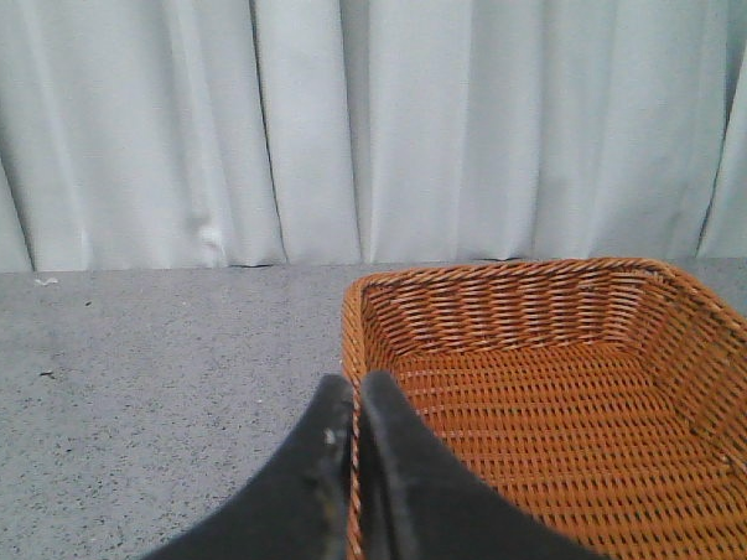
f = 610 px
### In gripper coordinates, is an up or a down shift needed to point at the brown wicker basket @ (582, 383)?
down

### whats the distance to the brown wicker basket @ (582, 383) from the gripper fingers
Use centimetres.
~33.9 centimeters

